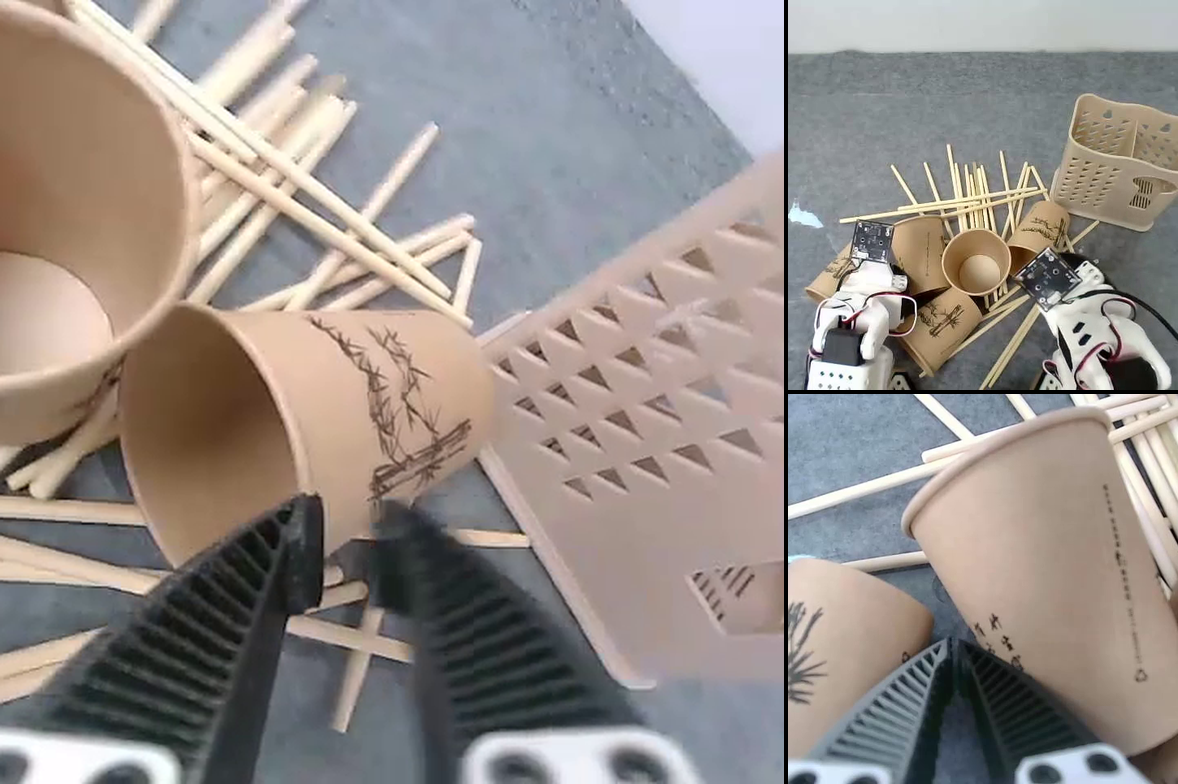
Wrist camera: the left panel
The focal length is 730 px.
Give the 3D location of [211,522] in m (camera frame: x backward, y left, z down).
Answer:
(-0.216, 0.053, 0.038)

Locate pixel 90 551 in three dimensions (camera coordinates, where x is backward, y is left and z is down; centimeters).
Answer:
(-20.3, 8.3, 4.4)

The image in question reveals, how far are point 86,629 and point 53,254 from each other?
0.348 feet

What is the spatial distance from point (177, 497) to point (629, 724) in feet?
0.517

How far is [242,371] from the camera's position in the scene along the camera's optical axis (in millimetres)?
231

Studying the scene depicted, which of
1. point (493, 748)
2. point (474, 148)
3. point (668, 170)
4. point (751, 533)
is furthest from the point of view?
point (668, 170)

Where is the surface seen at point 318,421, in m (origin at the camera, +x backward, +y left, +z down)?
(-0.162, 0.016, 0.007)

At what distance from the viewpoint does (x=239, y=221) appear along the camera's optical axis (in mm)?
260

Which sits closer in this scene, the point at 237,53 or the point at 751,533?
the point at 751,533

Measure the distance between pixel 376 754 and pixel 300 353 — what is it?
0.131 m

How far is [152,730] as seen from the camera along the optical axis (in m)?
0.080

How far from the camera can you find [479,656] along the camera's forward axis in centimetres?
9.2

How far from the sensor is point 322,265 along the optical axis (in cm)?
26.9

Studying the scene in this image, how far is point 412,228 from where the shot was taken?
0.299 m

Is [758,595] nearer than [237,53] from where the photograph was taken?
Yes

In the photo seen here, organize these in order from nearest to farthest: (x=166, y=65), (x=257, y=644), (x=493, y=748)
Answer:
(x=493, y=748) < (x=257, y=644) < (x=166, y=65)

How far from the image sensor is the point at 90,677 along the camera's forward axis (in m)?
0.084

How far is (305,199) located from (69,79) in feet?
0.447

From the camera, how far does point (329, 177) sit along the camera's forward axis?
0.940ft

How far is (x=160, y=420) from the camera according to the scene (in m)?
0.211

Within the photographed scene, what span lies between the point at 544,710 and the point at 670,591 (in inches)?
6.93

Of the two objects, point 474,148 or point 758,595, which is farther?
point 474,148

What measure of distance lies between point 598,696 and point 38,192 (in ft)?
0.572
